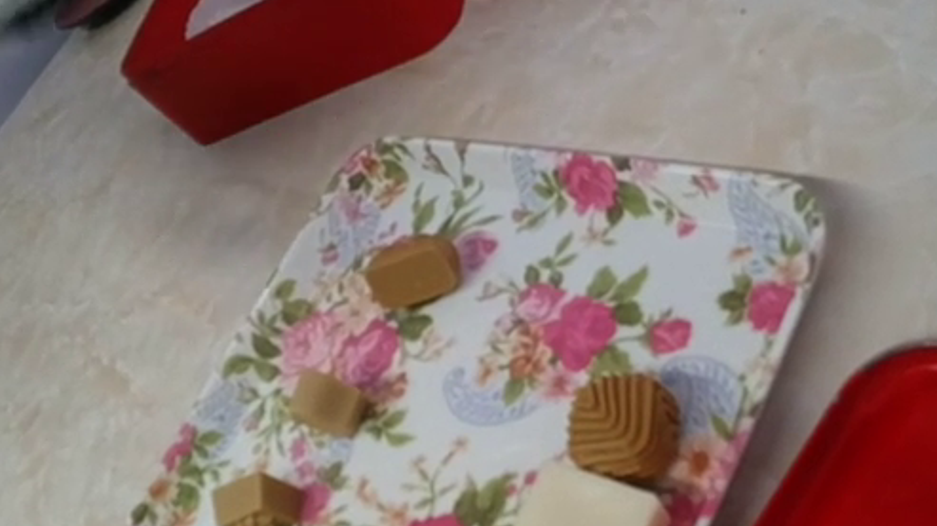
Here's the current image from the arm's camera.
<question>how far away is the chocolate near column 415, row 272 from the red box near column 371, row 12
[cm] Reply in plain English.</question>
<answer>Straight-line distance, the red box near column 371, row 12 to the chocolate near column 415, row 272: 14.9 cm.</answer>
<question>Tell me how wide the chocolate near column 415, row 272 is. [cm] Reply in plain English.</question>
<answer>The span of the chocolate near column 415, row 272 from edge to edge is 2.2 cm.</answer>
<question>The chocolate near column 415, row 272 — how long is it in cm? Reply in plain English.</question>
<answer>Measured end to end, the chocolate near column 415, row 272 is approximately 3.3 cm.</answer>
